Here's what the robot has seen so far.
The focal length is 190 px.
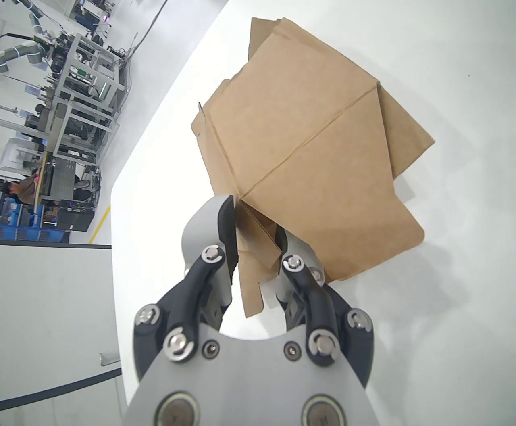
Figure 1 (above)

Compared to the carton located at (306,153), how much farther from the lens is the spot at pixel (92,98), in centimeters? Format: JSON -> {"estimate_cm": 268.5}
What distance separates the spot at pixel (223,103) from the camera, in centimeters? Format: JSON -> {"estimate_cm": 12.5}
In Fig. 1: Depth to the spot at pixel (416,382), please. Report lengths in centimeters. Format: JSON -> {"estimate_cm": 9.0}
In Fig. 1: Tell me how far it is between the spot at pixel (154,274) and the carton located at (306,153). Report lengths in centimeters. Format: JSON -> {"estimate_cm": 25.9}
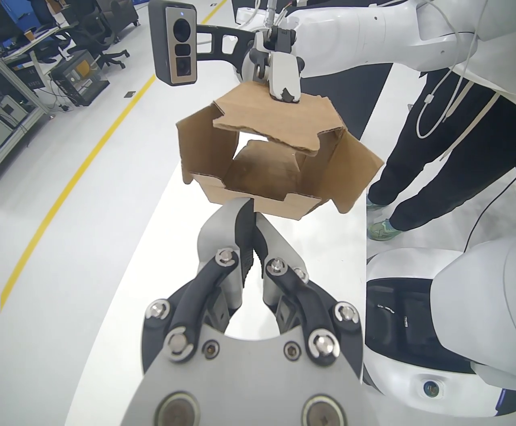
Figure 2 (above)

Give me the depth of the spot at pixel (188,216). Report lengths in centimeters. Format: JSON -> {"estimate_cm": 56.0}
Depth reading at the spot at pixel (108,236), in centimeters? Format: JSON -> {"estimate_cm": 133.9}
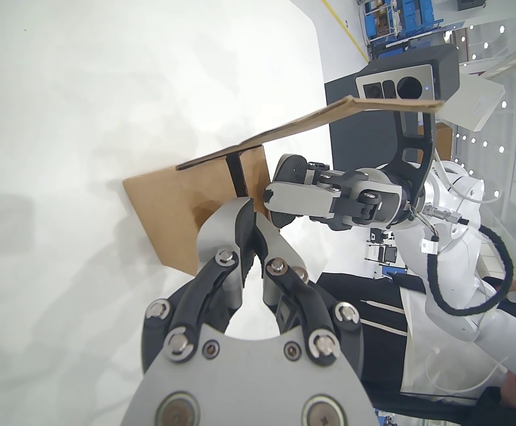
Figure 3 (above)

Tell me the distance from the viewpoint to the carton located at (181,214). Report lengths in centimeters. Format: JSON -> {"estimate_cm": 12.6}
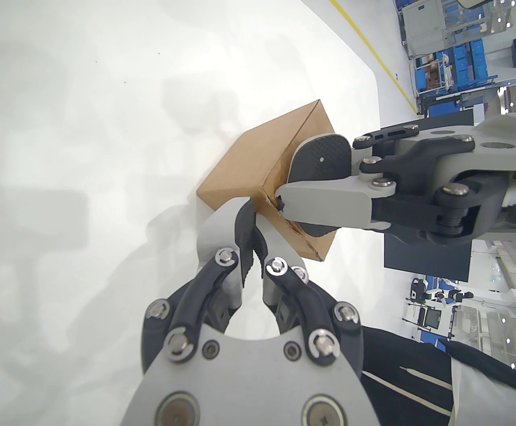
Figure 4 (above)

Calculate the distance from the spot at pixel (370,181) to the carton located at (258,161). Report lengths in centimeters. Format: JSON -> {"estimate_cm": 7.0}
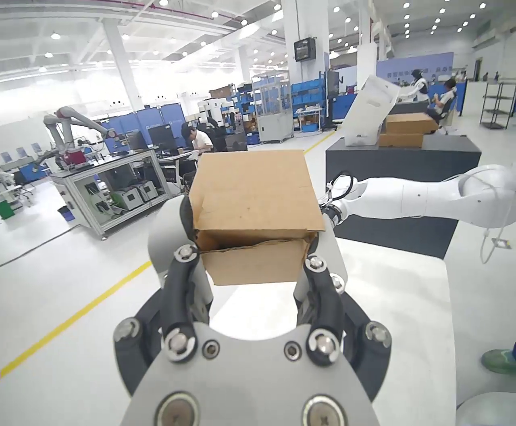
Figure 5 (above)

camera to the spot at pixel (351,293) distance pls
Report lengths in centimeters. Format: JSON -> {"estimate_cm": 58.4}
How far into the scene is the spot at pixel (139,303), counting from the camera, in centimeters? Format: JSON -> {"estimate_cm": 155.0}
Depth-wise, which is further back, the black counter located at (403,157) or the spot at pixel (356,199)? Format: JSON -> {"estimate": "black counter located at (403,157)"}
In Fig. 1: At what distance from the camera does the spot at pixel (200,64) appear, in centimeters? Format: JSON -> {"estimate_cm": 27.1}
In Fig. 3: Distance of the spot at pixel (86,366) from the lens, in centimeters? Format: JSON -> {"estimate_cm": 13.0}
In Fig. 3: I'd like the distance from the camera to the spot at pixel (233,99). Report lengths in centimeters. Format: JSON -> {"estimate_cm": 24.0}
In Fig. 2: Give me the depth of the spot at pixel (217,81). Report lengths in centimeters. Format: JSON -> {"estimate_cm": 203.7}
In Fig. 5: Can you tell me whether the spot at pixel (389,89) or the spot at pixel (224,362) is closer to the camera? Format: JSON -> {"estimate": "spot at pixel (224,362)"}
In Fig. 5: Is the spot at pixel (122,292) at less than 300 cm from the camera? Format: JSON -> {"estimate": true}
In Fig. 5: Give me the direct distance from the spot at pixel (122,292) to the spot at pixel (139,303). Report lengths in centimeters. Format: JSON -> {"estimate_cm": 27.6}
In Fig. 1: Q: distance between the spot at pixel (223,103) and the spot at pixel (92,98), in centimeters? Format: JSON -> {"estimate_cm": 398.4}
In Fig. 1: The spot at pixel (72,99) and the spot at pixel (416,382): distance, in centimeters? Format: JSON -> {"estimate_cm": 406.9}
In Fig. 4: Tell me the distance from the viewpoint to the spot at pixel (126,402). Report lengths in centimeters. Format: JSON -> {"estimate_cm": 12.4}
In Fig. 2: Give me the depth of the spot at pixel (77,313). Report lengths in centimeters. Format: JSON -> {"estimate_cm": 112.8}
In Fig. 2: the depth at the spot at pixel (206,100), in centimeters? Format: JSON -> {"estimate_cm": 190.3}
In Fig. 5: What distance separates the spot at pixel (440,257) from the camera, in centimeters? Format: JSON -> {"estimate_cm": 112.0}
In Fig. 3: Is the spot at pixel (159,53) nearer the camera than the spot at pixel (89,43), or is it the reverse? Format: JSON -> {"estimate": "spot at pixel (89,43)"}
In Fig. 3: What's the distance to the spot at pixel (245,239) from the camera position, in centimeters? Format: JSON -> {"estimate_cm": 11.0}
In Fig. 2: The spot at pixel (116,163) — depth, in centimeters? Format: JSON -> {"estimate_cm": 164.8}
